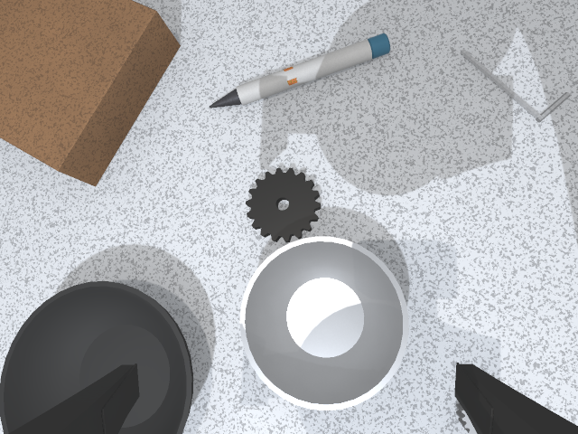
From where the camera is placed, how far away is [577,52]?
262mm

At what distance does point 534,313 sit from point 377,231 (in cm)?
10.2

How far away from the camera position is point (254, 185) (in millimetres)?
278

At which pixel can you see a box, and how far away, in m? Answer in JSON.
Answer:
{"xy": [78, 78], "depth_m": 0.266}

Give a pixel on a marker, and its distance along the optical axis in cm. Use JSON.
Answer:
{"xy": [306, 71], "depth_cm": 27.3}

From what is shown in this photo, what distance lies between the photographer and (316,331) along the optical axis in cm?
25.0

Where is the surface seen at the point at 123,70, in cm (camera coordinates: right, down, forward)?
(-10.9, -9.7, 26.6)

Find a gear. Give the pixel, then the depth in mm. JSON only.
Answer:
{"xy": [289, 216], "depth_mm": 262}

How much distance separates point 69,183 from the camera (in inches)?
11.77

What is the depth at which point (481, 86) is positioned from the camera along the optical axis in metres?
0.267

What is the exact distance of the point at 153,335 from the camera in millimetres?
264

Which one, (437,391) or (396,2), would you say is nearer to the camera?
(437,391)

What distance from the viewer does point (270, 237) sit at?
0.269m

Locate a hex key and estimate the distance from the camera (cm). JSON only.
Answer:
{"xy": [513, 94], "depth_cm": 26.0}

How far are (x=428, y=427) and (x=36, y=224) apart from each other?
0.298 meters

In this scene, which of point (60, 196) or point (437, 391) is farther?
point (60, 196)

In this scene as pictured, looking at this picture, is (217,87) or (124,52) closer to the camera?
(124,52)

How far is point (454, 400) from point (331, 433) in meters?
0.075

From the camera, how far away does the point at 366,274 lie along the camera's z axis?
24.1 centimetres

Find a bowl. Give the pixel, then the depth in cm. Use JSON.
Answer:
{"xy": [324, 323], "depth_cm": 25.0}

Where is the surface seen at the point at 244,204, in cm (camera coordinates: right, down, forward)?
(-3.1, -0.8, 27.6)

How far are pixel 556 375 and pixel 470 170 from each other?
0.129 m
